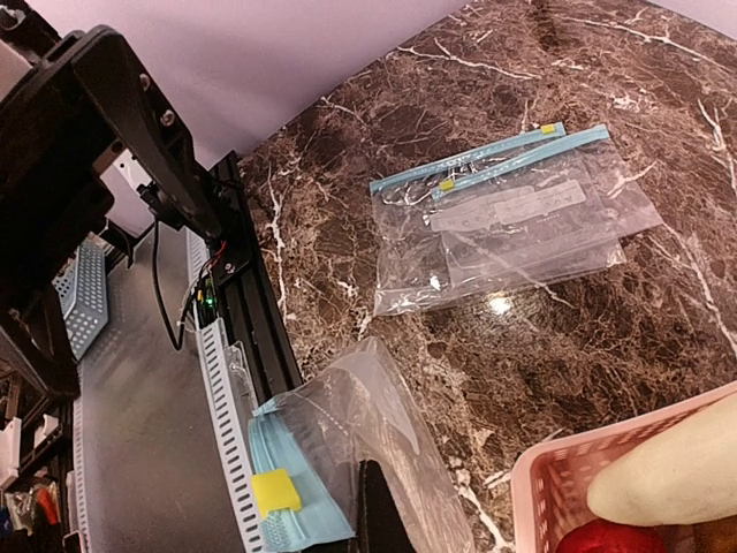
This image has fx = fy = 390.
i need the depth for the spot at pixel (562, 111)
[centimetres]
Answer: It's about 37.7 centimetres away.
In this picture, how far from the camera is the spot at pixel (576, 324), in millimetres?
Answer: The spot at pixel (576, 324) sits about 278 millimetres away.
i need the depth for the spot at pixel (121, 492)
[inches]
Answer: 16.7 inches or so.
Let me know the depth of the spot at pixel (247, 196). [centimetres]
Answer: Depth: 58.8 centimetres.
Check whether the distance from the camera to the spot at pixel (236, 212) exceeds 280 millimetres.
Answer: Yes
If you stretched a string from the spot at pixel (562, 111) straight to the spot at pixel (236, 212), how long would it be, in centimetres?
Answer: It comes to 45.3 centimetres.
